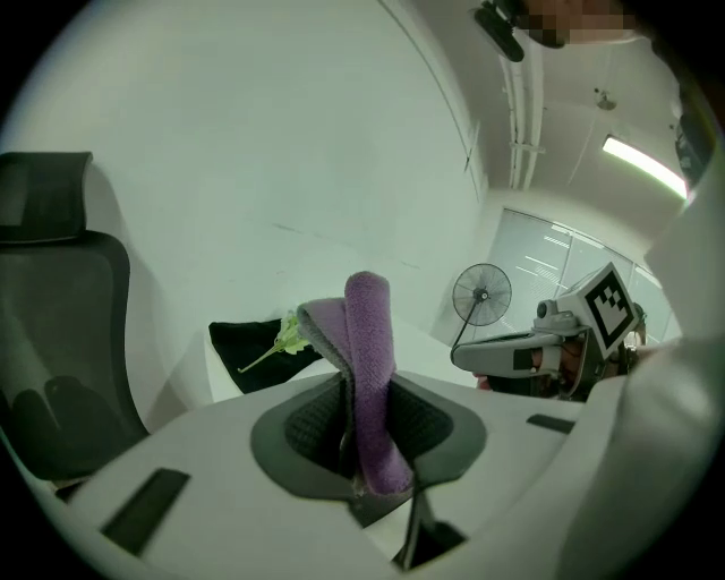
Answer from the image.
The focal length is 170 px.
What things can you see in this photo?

There is a folded purple and grey cloth held in a gripper, a black mesh chair, a fan, a leafy green item on something black, another device with a black-and-white marker, and a ceiling light.

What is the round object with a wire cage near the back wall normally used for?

Moving air to cool a room

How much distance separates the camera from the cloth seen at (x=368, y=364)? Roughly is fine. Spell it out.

ten centimetres

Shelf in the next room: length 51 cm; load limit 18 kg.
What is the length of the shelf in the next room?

The shelf in the next room is 51 cm long.

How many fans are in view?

There is one fan in view.

